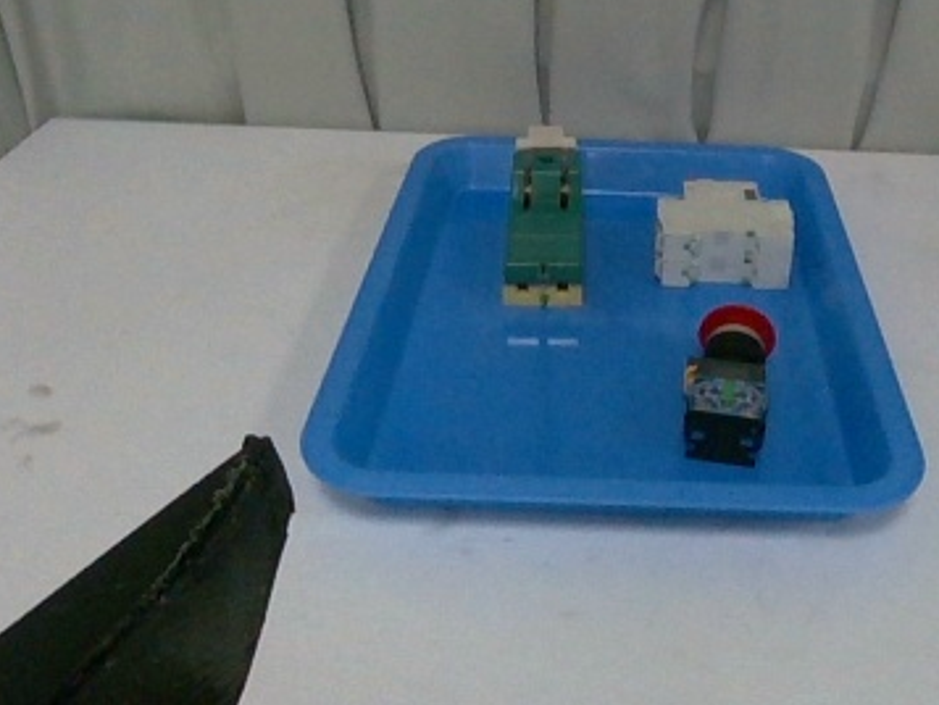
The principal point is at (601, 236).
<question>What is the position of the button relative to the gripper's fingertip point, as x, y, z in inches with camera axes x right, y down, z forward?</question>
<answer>(1.9, 1.7, 14.8)</answer>
